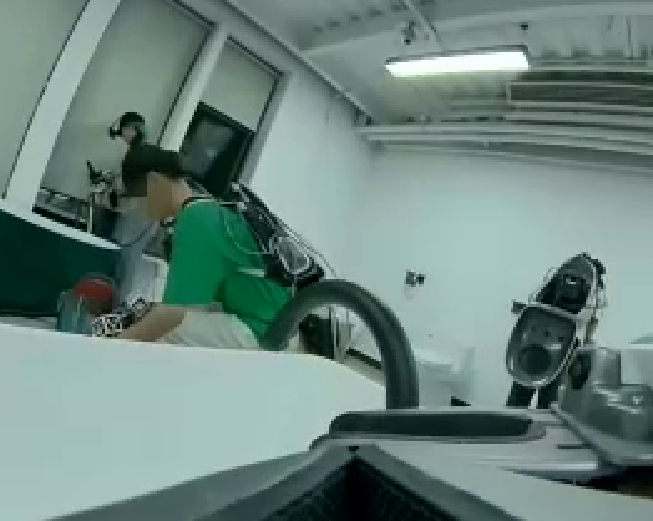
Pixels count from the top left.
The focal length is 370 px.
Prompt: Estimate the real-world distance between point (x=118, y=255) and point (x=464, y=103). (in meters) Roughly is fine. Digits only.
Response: 3.4

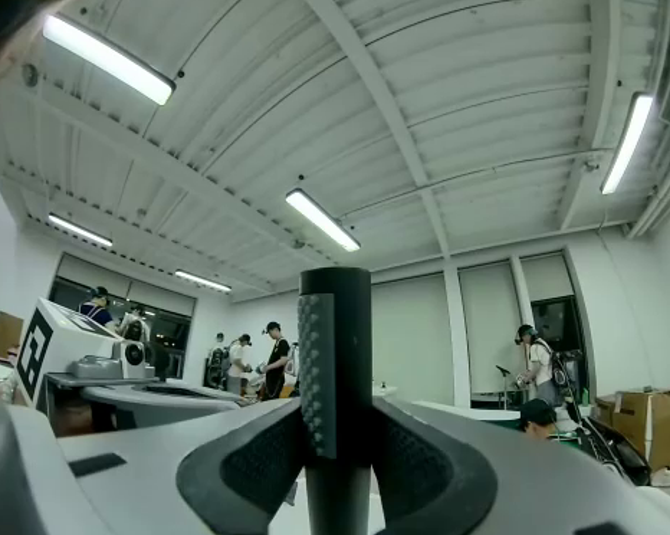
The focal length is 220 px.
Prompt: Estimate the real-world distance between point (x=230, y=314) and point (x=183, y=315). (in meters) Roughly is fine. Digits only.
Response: 1.4

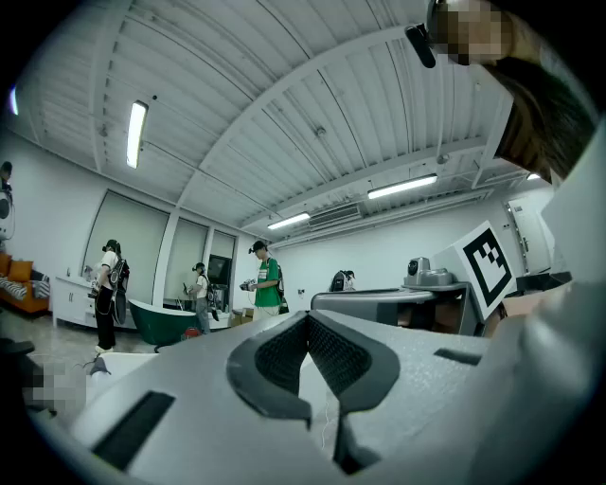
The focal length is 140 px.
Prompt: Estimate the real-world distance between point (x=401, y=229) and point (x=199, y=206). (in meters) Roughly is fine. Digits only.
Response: 4.9

